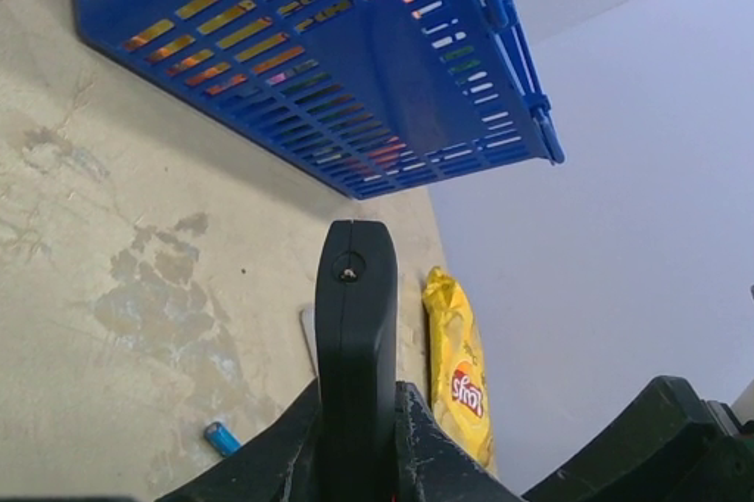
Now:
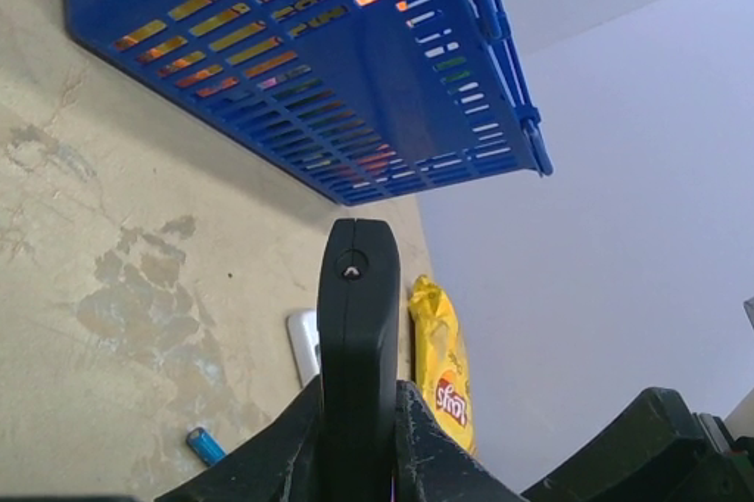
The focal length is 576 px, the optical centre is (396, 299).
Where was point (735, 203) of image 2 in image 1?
[752, 187]
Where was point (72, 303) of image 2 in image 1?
[89, 302]
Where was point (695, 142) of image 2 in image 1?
[711, 125]
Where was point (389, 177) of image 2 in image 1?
[400, 169]
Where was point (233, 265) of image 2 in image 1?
[246, 261]
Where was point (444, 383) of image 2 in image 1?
[459, 374]
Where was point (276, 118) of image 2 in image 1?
[285, 114]
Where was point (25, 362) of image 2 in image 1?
[45, 361]
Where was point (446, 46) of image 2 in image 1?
[454, 36]
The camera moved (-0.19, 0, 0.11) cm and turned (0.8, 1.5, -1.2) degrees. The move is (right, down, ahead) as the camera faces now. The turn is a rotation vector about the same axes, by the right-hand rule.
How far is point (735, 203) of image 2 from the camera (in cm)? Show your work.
Match in image 1: (752, 187)
Lens distortion: small
Without the rotation = (752, 187) rotated by (-0.8, -1.5, 1.2) degrees = (733, 204)
Parallax in x = 733 − 735 = -2 px, too small to triangulate
Depth ≈ 75.9 cm
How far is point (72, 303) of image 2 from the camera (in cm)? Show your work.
Match in image 1: (89, 302)
Lens distortion: small
Without the rotation = (89, 302) rotated by (-0.8, -1.5, 1.2) degrees = (69, 303)
Parallax in x = 69 − 72 = -3 px, too small to triangulate
Depth ≈ 25.9 cm
